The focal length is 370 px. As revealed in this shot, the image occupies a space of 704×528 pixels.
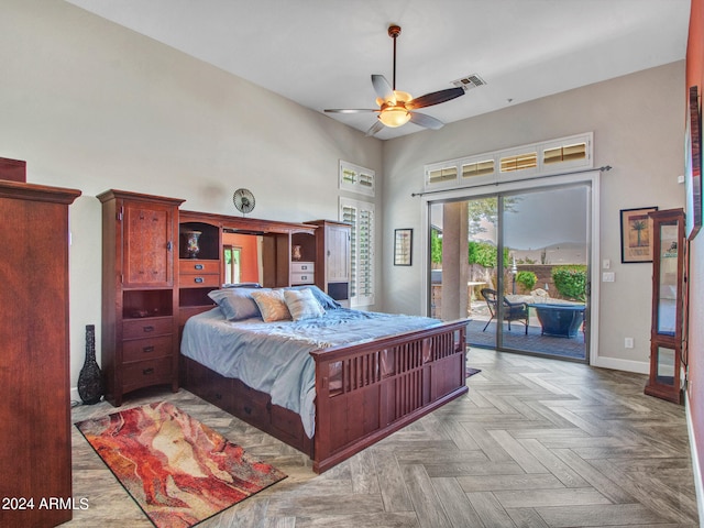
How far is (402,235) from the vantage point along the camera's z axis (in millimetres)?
6434

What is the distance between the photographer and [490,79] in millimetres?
4543

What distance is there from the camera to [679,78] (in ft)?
13.2

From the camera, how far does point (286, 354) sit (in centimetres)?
255

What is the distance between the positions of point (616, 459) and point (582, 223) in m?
3.25

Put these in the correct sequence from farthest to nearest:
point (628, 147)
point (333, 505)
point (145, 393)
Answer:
point (628, 147)
point (145, 393)
point (333, 505)

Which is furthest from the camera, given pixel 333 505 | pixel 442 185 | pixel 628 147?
pixel 442 185

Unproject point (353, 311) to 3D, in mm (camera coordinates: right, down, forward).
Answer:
(19, 555, 4277)

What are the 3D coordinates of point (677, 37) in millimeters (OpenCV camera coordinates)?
(3215, -2236, 3646)

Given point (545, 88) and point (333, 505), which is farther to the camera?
point (545, 88)

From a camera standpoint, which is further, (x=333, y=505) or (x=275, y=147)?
(x=275, y=147)

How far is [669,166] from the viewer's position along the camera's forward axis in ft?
13.3

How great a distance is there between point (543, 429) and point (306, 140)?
4.56 metres

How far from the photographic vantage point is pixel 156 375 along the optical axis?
350 cm

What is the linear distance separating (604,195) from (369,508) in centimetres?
447

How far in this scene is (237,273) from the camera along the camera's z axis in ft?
14.5

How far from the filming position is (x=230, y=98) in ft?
14.7

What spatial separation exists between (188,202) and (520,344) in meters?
4.79

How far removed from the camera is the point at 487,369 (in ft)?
14.6

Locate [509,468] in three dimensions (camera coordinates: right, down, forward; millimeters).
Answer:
(973, 1257, 2271)

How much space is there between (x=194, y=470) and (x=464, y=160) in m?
5.19

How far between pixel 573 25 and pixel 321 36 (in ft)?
7.91

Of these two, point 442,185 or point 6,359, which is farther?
point 442,185
